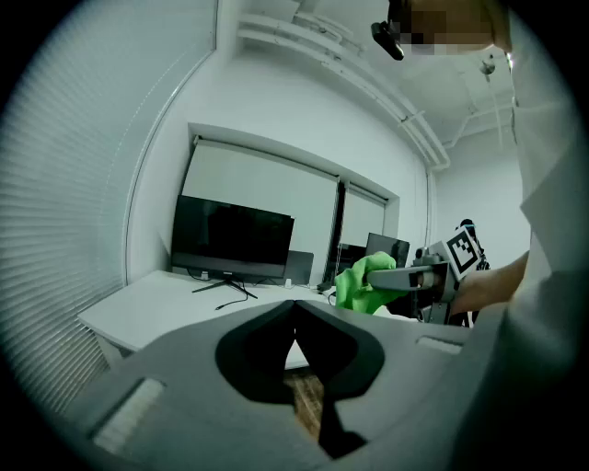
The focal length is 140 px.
Question: Which one is farther, camera-wise: the surface at (248, 190) or the surface at (217, 268)?
Answer: the surface at (248, 190)

Question: Report the depth value at the surface at (395, 235). Report lengths in millimeters.
Answer: 1459 millimetres

Question: please estimate depth for the surface at (216, 144)
Report lengths in millimeters.
Answer: 912 millimetres

